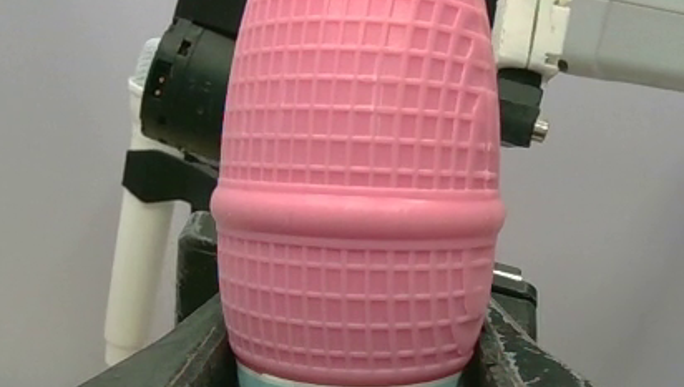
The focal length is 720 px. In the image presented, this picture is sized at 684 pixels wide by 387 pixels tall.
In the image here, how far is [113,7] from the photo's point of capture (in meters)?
0.593

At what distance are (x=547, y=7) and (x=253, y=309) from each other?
0.096 metres

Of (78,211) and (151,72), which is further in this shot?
(78,211)

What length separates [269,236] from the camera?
99 millimetres

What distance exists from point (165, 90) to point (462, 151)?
188 millimetres

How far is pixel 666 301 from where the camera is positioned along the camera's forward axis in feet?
1.972

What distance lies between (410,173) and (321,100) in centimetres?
1.6

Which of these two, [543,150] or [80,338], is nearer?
[543,150]

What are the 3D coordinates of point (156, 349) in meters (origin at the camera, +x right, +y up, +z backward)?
(-0.027, -0.023, -0.108)

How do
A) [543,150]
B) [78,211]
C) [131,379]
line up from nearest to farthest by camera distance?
1. [131,379]
2. [543,150]
3. [78,211]

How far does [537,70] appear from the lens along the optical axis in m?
0.155

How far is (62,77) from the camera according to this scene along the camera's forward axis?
614mm

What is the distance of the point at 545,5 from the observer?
0.503ft

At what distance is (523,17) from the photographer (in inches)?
6.04

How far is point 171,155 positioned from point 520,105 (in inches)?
13.39

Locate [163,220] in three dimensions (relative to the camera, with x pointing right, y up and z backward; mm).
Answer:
(-116, -17, -478)

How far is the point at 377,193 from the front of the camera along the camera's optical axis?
9.5 centimetres

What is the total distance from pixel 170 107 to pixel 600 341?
19.10 inches

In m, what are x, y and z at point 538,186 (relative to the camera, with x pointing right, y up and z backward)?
(0.166, 0.006, -0.589)

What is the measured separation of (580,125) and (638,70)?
33.2 centimetres

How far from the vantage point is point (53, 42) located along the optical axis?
607 mm

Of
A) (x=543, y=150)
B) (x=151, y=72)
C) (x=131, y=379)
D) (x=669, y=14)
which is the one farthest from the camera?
(x=543, y=150)

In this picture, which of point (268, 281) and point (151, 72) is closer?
point (268, 281)
